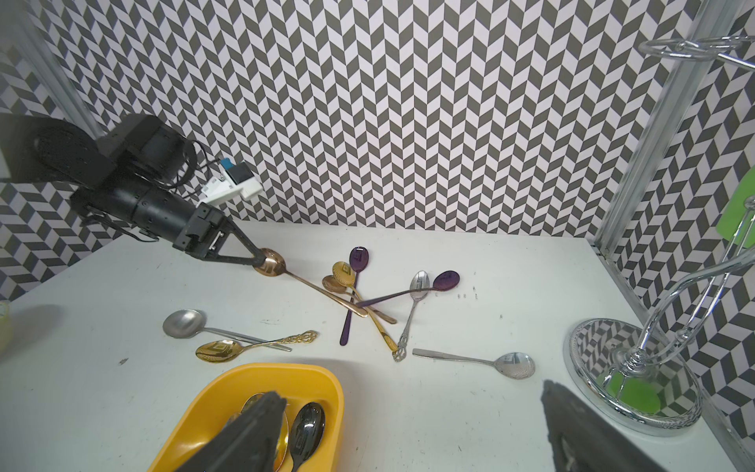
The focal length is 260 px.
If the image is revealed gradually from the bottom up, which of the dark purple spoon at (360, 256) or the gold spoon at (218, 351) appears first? The gold spoon.
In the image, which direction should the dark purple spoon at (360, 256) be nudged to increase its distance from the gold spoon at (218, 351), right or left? Right.
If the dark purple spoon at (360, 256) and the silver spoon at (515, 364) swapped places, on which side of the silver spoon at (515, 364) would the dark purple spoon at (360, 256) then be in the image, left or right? Right.
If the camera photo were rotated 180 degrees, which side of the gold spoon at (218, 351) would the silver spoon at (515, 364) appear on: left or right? Left.
